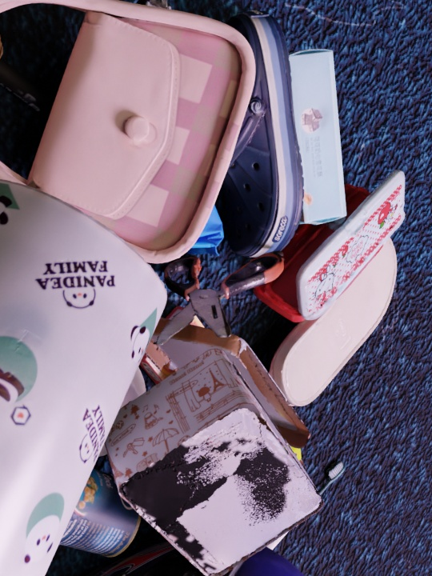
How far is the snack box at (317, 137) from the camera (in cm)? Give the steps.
Edges: (310, 49), (324, 223)
Physical span: about 18.4 cm
Span in the image = sqrt((324 - 310)^2 + (223 - 49)^2) = 175 px
Focal length: about 730 px
Depth = focal length * physical span / span in the image = 730 * 18.4 / 175 = 76.8 cm
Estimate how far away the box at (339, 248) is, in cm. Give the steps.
Edges: (402, 171), (273, 309)
Physical span: about 21.3 cm
Span in the image = sqrt((402 - 273)^2 + (309 - 171)^2) = 189 px
Depth = focal length * physical span / span in the image = 730 * 21.3 / 189 = 82.3 cm
